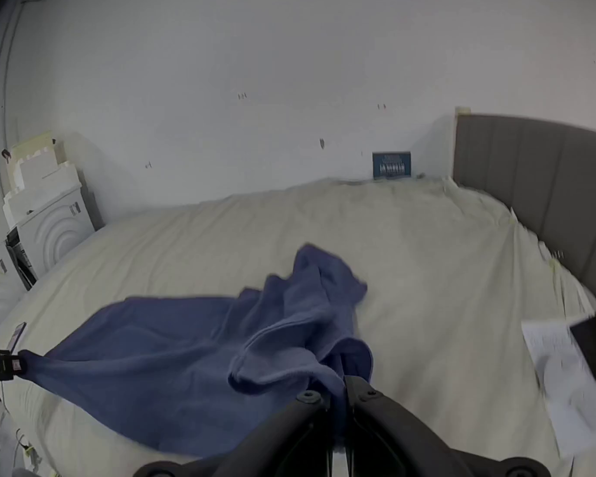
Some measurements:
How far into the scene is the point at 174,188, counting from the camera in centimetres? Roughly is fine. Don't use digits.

one hundred twenty-nine centimetres

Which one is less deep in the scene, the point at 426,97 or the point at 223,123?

the point at 426,97

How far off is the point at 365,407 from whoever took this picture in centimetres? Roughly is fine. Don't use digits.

seven centimetres

